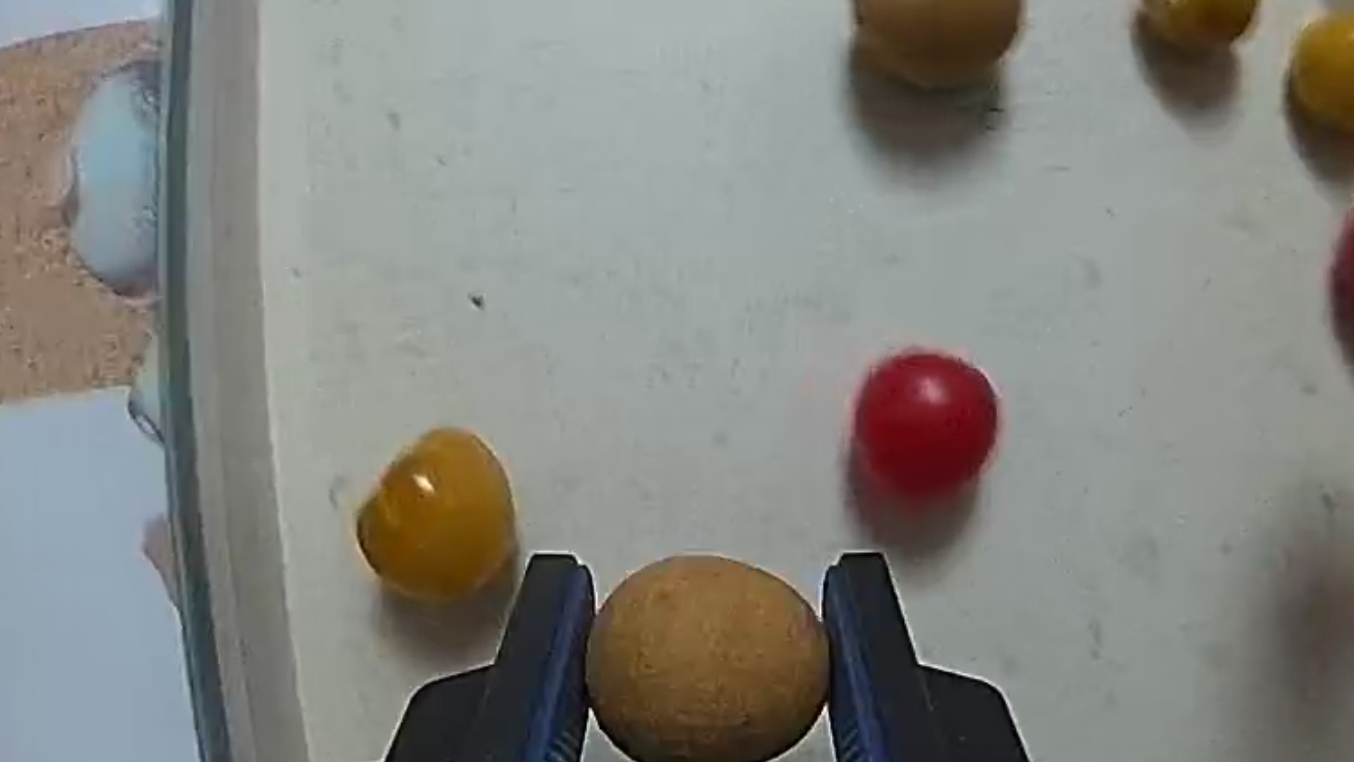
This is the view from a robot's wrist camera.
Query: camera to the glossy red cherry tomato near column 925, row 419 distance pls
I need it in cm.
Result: That's 15 centimetres.
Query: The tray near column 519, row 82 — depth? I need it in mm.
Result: 175 millimetres, roughly.
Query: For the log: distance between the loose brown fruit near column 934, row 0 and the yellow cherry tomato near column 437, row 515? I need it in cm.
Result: Somewhere around 10 centimetres.
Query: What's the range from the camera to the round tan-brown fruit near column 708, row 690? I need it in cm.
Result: Approximately 10 centimetres.
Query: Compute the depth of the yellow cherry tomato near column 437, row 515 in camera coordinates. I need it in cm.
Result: Roughly 14 centimetres.
